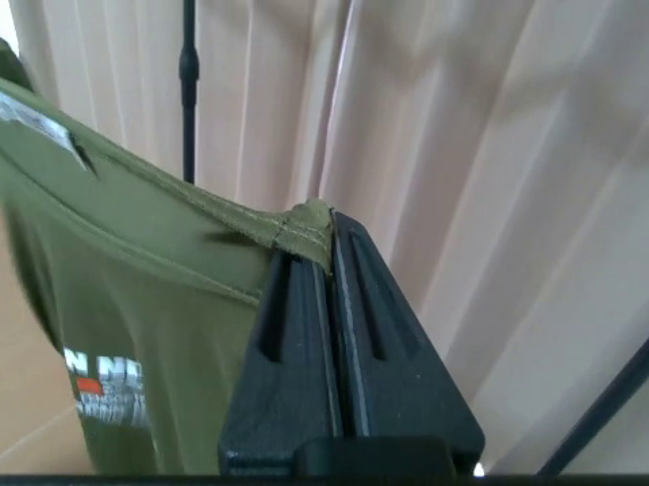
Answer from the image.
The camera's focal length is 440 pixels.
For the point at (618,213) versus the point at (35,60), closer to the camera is the point at (618,213).
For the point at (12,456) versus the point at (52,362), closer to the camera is the point at (12,456).
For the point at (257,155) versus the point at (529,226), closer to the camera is the point at (529,226).
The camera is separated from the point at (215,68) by 36.3 inches.
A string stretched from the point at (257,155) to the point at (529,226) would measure 22.0 inches.
